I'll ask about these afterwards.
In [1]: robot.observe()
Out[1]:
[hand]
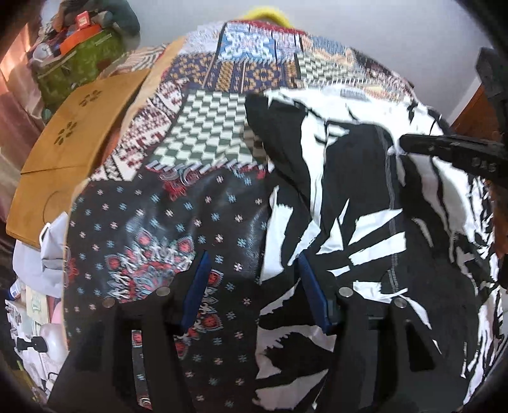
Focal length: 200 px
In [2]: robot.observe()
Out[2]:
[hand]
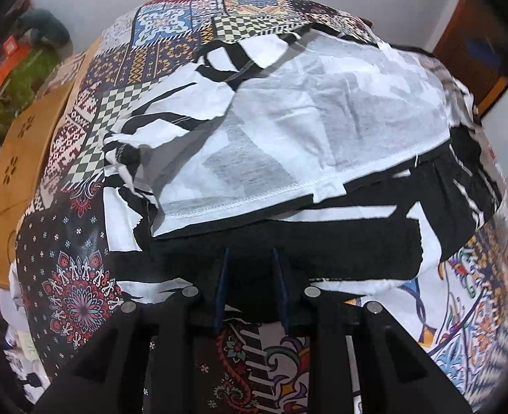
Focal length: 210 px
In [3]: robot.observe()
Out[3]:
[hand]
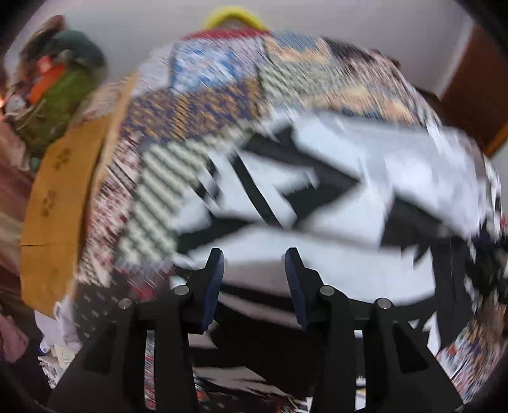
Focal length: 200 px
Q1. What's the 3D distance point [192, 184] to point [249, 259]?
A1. 5.5 inches.

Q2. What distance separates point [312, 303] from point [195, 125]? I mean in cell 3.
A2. 12.2 inches.

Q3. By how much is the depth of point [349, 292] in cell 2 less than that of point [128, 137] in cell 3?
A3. 7.3 inches.

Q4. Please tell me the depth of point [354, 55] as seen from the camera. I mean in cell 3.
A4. 14.4 inches.

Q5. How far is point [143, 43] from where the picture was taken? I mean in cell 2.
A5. 10.8 inches.

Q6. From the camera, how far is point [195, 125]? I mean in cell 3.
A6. 11.7 inches.

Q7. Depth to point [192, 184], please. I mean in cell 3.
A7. 9.6 inches.

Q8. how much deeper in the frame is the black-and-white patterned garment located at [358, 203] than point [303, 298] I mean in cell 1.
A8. 1.4 inches.

